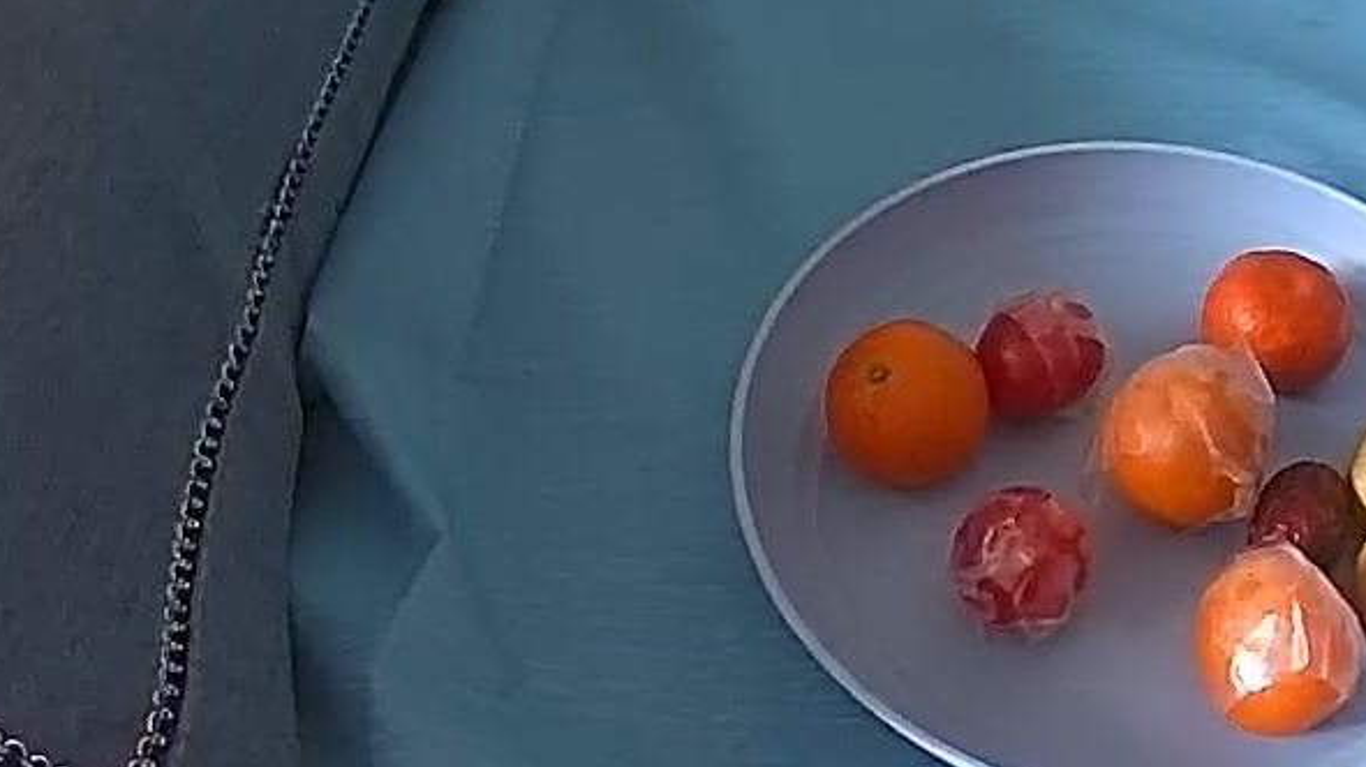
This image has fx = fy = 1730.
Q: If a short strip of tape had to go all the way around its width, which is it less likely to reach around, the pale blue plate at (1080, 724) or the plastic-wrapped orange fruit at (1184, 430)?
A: The pale blue plate.
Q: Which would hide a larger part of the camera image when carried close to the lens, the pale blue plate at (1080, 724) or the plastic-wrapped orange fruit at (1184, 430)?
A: The pale blue plate.
